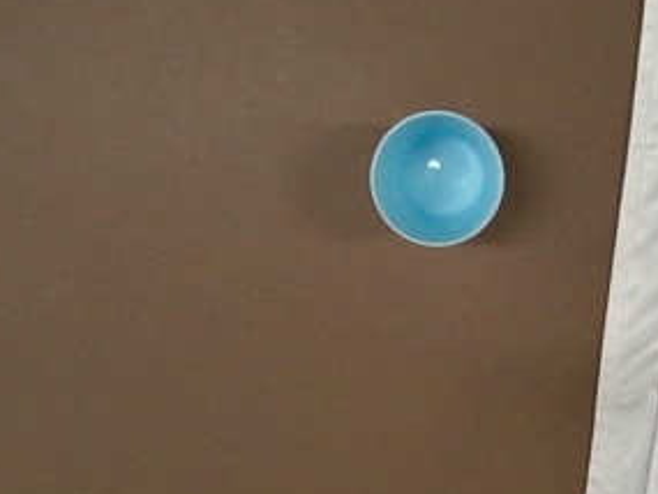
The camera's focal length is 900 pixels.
point (324, 301) distance from lens (inches)	24
point (451, 199) depth value (inches)	23
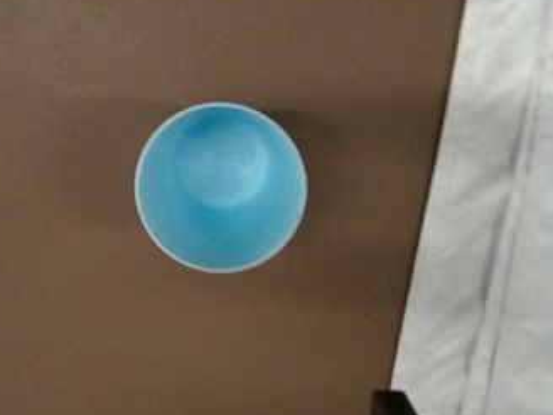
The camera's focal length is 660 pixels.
point (120, 183) distance from lens (inches)	14
point (343, 78) depth value (inches)	14
